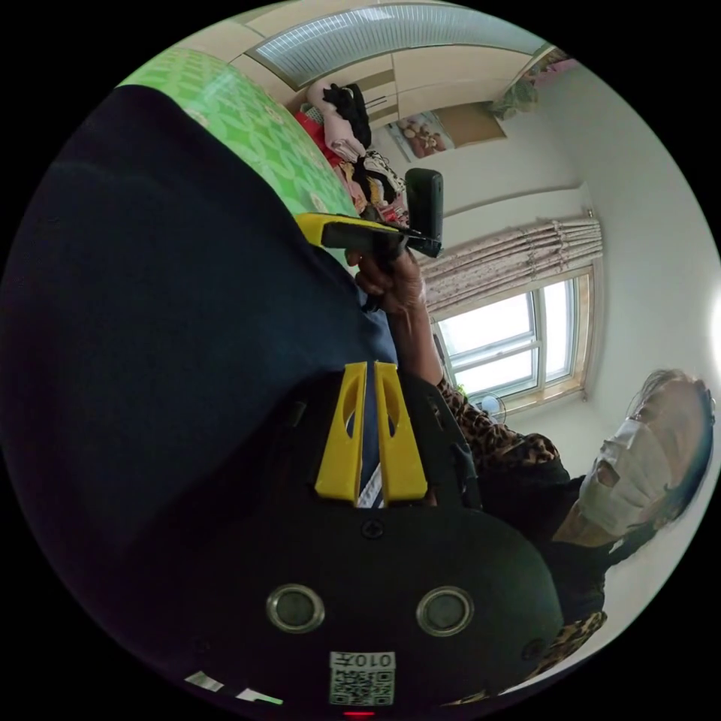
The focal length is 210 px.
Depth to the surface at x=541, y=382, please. 11.2 ft
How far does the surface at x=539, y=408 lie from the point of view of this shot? 11.4 ft
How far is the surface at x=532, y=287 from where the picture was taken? 7.1 ft
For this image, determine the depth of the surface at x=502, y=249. 6.2 ft
